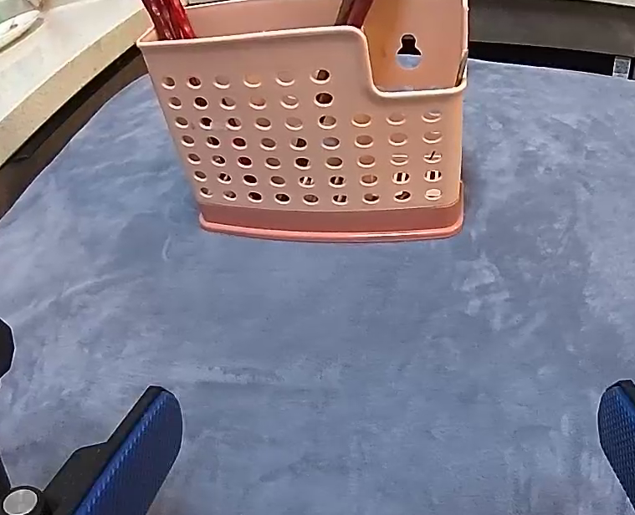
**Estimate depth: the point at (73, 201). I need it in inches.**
About 16.7 in from the camera.

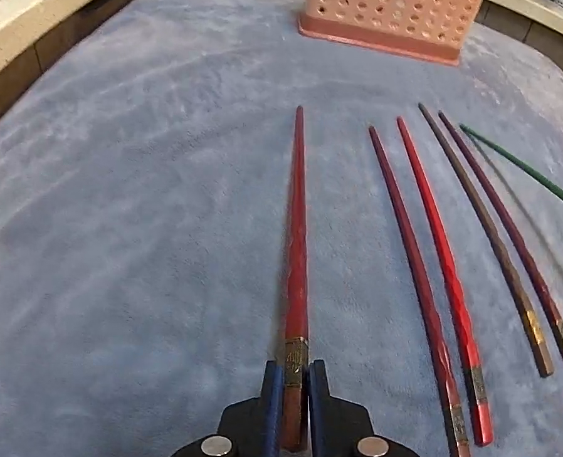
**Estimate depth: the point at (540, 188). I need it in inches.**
About 10.6 in from the camera.

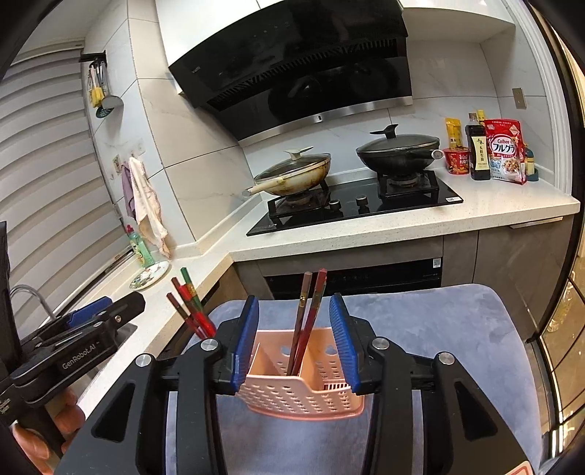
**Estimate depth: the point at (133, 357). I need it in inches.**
About 15.0 in from the camera.

